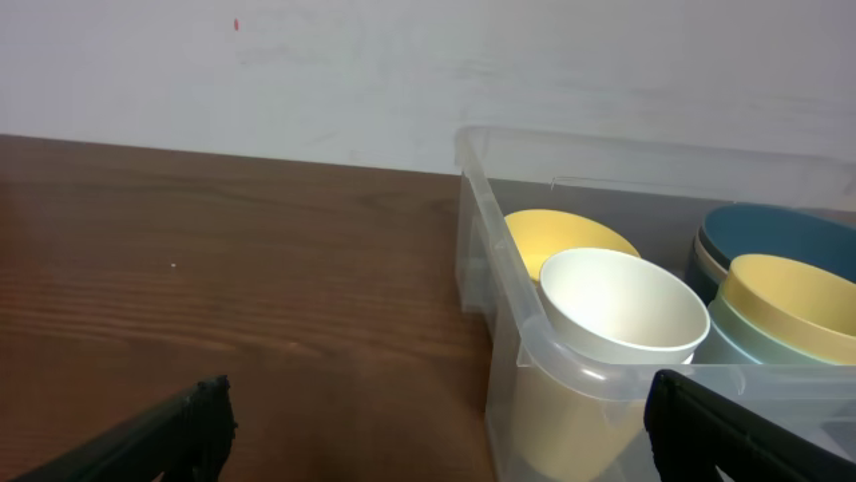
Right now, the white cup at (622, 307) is 17 centimetres from the gripper tips.
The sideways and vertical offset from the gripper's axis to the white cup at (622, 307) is 10 centimetres right and 6 centimetres down.
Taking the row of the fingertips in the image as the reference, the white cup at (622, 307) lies above it.
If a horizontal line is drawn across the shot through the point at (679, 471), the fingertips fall above it.
